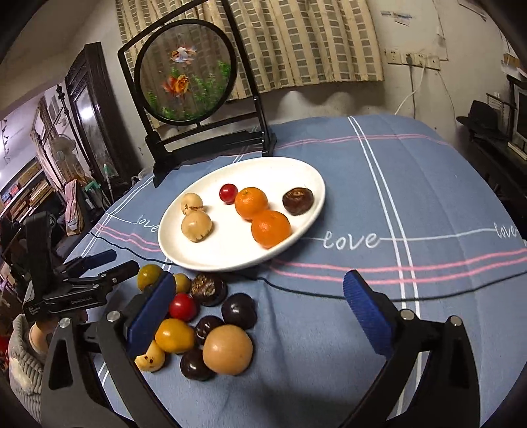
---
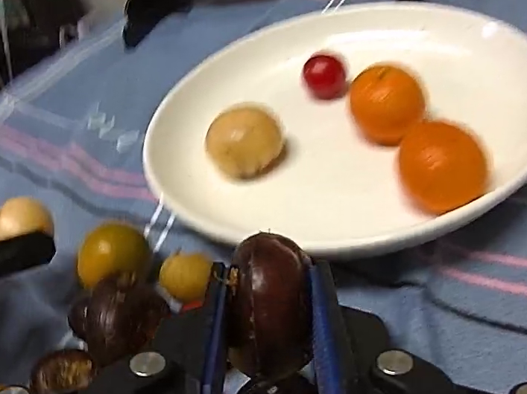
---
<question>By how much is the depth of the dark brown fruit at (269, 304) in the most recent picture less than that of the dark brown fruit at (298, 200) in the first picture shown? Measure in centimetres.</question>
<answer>14.7 centimeters</answer>
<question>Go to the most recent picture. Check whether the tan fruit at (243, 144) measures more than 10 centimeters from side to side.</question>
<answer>no</answer>
